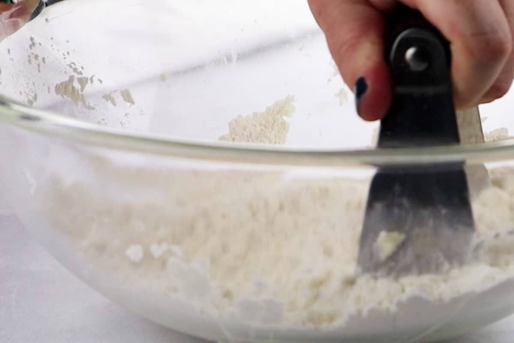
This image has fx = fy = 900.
The true length of the metal blade of pastry blender @ column 417, row 191, not its pixel size, is 3.7in.
